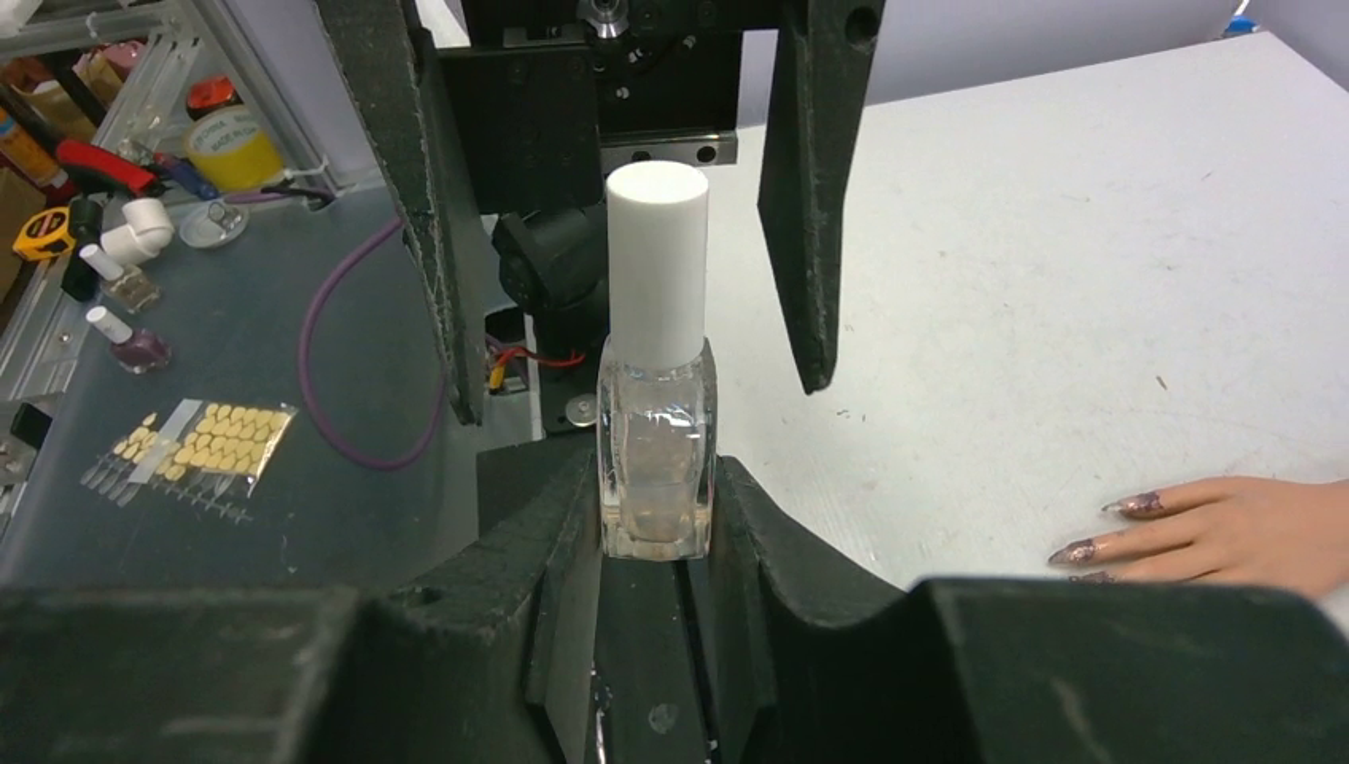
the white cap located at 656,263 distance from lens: 10.1 cm
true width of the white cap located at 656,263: 1.5 cm
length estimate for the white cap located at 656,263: 3.2 cm
